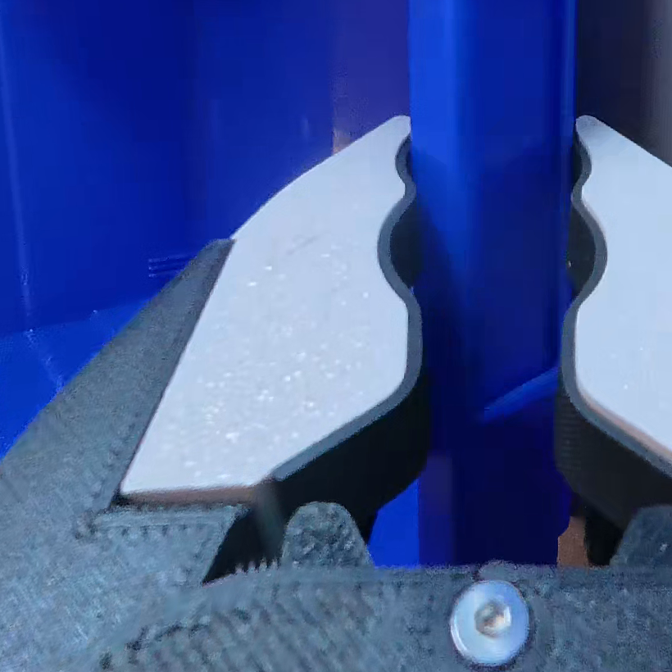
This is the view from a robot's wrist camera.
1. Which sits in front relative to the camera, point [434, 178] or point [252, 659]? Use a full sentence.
Between point [434, 178] and point [252, 659], the one that comes first in depth is point [252, 659].
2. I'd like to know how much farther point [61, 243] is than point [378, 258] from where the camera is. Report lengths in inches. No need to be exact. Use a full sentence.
Along the optical axis, point [61, 243] is offset behind point [378, 258] by 10 inches.
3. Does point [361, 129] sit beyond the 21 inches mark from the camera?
no
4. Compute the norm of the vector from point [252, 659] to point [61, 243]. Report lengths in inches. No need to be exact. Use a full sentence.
The actual distance between point [252, 659] and point [61, 243] is close to 13 inches.
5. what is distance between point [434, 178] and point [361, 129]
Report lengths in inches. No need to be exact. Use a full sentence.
A straight line from point [434, 178] to point [361, 129] would be 5 inches long.
